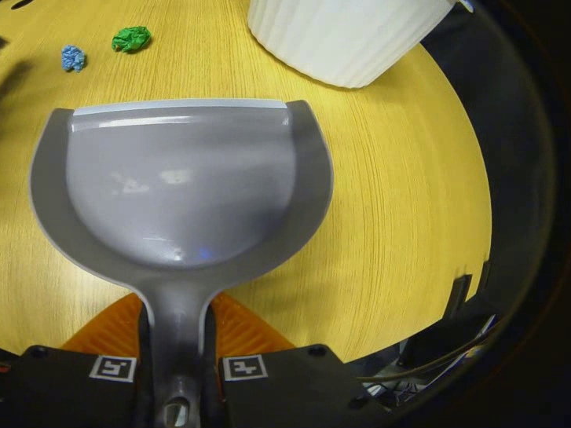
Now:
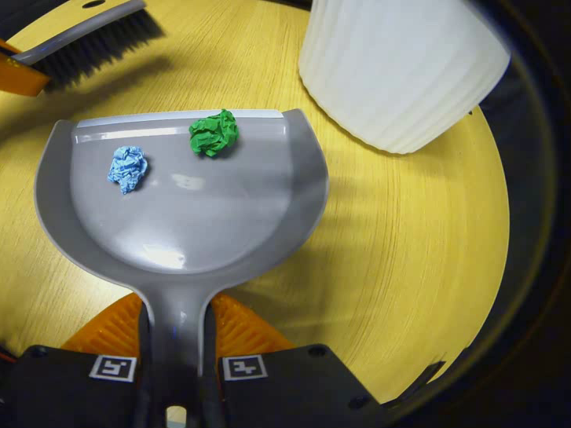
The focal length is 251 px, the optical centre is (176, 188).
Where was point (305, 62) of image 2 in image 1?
[257, 22]
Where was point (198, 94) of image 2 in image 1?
[164, 66]
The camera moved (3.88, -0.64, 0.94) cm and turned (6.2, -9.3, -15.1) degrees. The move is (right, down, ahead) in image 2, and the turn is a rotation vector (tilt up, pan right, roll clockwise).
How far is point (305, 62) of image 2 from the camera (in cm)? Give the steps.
Match in image 1: (257, 22)
Lens distortion: too large to triangulate
Estimated depth ≈ 18.9 cm
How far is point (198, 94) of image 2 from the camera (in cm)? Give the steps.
Match in image 1: (164, 66)
Lens distortion: too large to triangulate
Estimated depth ≈ 22.3 cm
